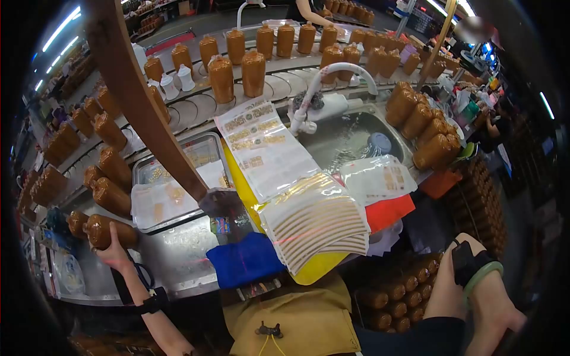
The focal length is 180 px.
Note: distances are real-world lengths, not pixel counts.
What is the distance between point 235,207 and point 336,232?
0.904 ft

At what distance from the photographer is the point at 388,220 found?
48.7cm

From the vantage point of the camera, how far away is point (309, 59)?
805 mm

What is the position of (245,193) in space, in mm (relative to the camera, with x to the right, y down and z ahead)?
(-124, 58, 488)

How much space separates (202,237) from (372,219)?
47.8 centimetres

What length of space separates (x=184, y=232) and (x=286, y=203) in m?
0.302

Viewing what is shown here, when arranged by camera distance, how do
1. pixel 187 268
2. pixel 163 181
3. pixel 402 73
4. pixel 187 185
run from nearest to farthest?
pixel 187 185 < pixel 187 268 < pixel 163 181 < pixel 402 73

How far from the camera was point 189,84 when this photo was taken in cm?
60.1

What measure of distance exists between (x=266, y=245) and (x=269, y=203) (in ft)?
0.367

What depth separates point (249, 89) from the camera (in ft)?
2.017

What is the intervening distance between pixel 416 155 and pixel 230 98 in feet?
2.521

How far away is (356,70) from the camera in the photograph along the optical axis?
0.383 metres

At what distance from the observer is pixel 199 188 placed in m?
0.341

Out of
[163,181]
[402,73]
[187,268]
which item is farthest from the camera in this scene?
[402,73]

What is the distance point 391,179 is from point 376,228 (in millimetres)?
186

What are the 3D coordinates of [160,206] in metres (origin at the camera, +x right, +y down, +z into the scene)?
(-0.387, 0.102, 0.432)

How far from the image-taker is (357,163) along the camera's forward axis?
0.585 meters

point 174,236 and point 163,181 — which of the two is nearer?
point 174,236

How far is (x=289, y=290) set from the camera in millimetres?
434

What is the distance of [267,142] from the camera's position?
0.563 m

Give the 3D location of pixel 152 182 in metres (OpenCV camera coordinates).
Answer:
(-0.447, 0.033, 0.467)

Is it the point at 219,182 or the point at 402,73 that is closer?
the point at 219,182
